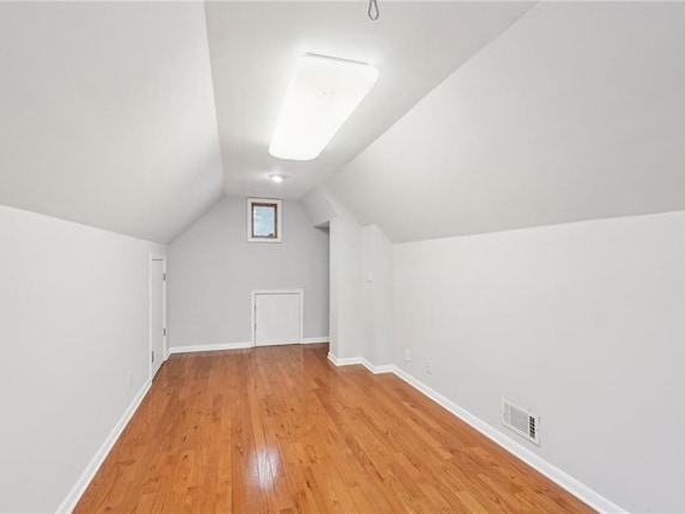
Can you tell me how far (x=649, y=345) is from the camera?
1811mm

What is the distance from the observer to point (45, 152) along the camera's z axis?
1.26 metres

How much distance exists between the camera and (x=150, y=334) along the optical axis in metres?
3.74

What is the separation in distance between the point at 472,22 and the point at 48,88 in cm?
151

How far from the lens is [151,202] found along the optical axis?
2.63 m

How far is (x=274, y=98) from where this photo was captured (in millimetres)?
2057

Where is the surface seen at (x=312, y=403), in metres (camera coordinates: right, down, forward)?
(-0.29, 1.40, 3.37)

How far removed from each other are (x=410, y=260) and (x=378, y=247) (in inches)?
19.3

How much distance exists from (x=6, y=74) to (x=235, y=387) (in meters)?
3.44

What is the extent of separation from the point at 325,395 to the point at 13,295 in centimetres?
277

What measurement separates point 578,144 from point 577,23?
1.92 feet

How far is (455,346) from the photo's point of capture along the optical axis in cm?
321

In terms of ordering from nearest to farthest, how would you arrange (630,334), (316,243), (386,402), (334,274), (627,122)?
(627,122) → (630,334) → (386,402) → (334,274) → (316,243)

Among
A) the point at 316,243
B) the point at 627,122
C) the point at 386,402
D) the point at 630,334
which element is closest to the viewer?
the point at 627,122

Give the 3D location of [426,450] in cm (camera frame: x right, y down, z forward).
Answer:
(59, 138, 255)

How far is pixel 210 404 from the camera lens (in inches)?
130

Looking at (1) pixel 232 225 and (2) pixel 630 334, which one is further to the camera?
(1) pixel 232 225

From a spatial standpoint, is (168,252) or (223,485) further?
(168,252)

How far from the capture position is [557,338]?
226 cm

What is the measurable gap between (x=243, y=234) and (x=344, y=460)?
3.68 metres

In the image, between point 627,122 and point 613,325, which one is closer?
point 627,122

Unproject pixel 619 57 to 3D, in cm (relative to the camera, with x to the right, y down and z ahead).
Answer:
(99, -72, 132)

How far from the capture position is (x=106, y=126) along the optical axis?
55.3 inches
